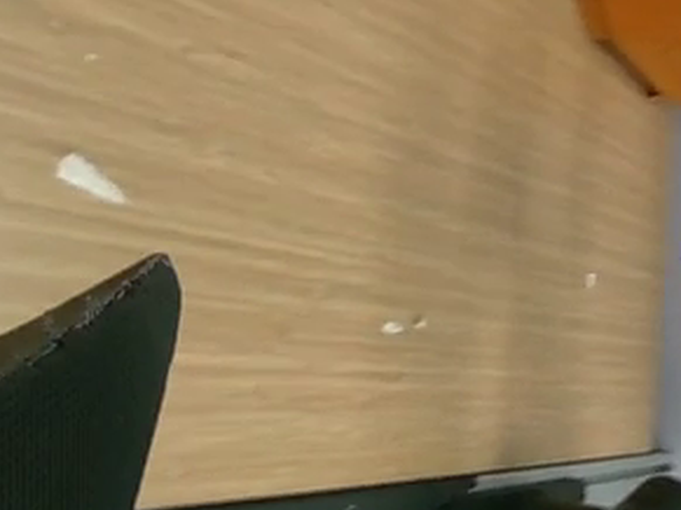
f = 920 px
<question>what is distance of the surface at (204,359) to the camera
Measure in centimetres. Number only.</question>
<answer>47.0</answer>
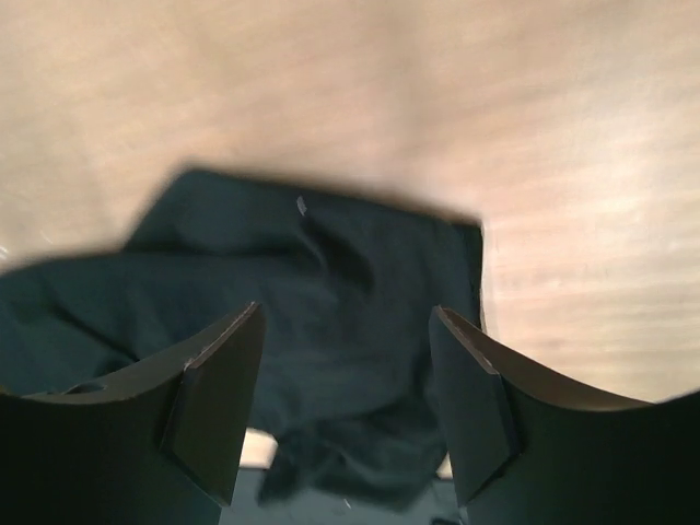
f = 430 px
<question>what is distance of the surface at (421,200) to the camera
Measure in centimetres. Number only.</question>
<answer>28.4</answer>
